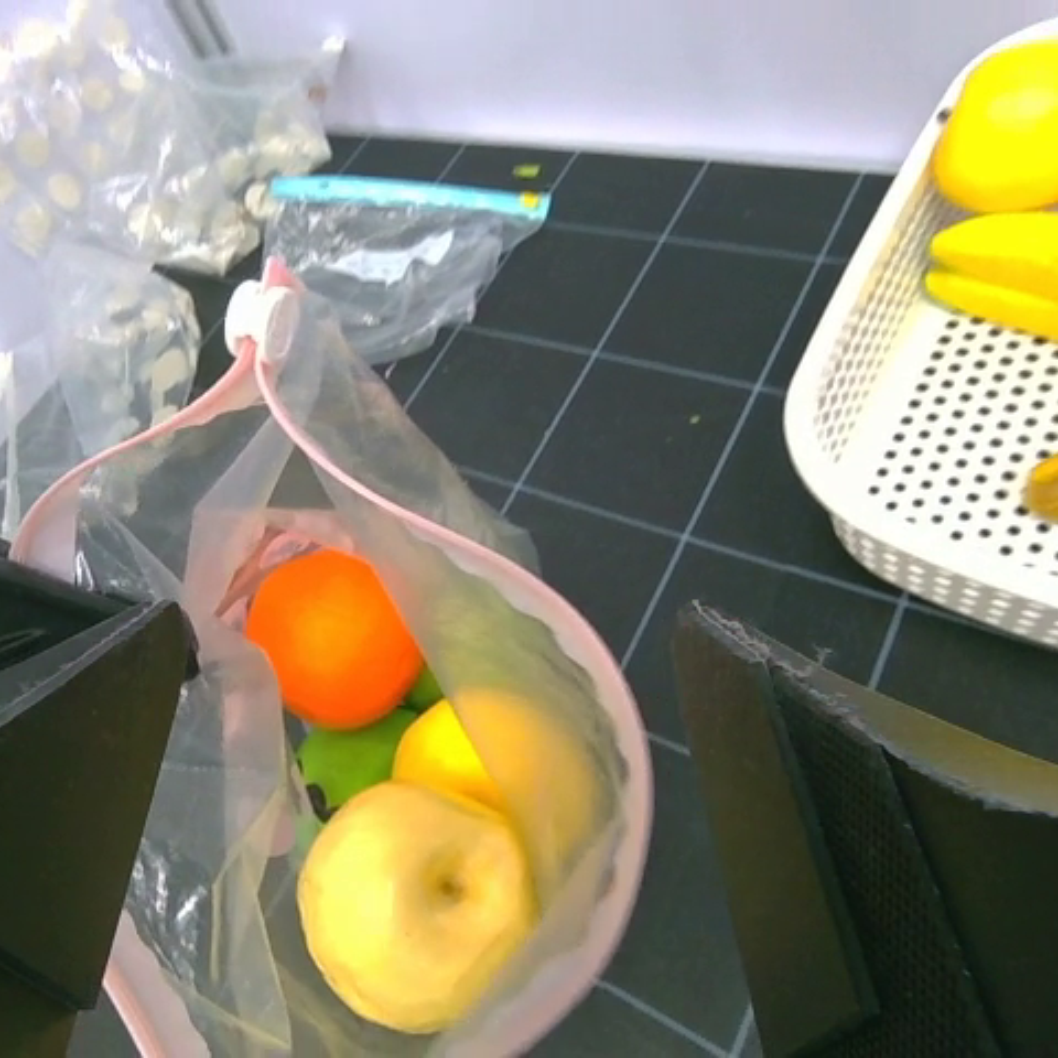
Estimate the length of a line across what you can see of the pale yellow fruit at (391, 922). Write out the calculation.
Real size ≈ 6.5 cm
Endpoints: (336, 991), (482, 811)
Size in the image = sqrt((482 - 336)^2 + (991 - 811)^2) = 232 px
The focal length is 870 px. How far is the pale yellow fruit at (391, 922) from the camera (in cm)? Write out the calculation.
Distance = focal length * real size / size in the image = 870 * 6.5 / 232 = 24.4 cm
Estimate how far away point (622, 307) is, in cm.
56.4
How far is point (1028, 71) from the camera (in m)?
0.397
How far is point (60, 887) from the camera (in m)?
0.105
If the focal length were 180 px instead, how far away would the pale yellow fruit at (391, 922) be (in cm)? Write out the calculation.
Distance = focal length * real size / size in the image = 180 * 6.5 / 232 = 5.0 cm
